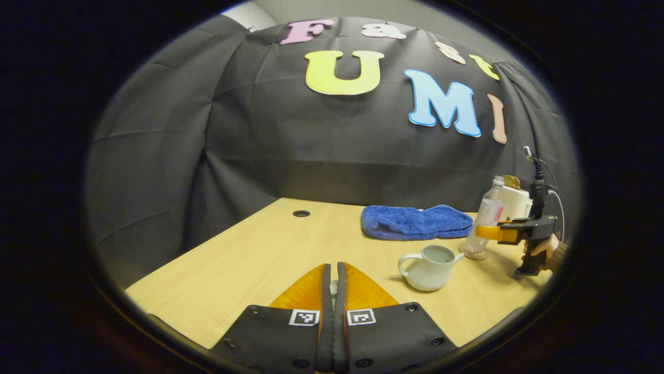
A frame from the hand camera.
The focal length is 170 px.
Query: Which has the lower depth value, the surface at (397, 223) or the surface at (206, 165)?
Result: The surface at (397, 223)
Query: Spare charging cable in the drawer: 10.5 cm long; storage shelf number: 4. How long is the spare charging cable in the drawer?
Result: 10.5 cm
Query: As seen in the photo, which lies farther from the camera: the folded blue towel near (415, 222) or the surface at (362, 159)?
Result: The surface at (362, 159)
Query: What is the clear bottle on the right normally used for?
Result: It is normally used for holding a liquid, such as a drink.
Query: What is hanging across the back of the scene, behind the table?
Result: A black cloth or curtain
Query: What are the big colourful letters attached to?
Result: The dark cloth backdrop
